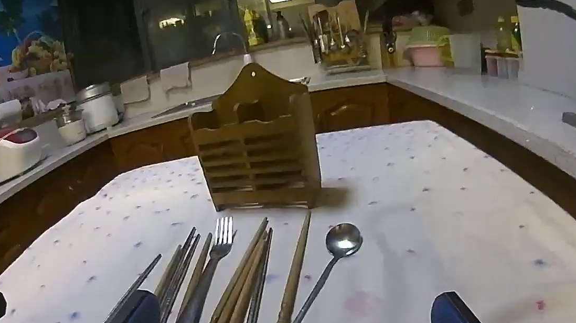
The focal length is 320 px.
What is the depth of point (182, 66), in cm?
184.3
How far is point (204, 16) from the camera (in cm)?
187.9
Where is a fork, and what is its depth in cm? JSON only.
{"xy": [190, 315], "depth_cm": 26.8}
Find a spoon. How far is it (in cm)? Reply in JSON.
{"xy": [344, 240], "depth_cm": 36.7}
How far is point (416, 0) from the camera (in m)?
1.52
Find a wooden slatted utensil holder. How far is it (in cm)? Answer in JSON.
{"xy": [254, 143], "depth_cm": 38.4}
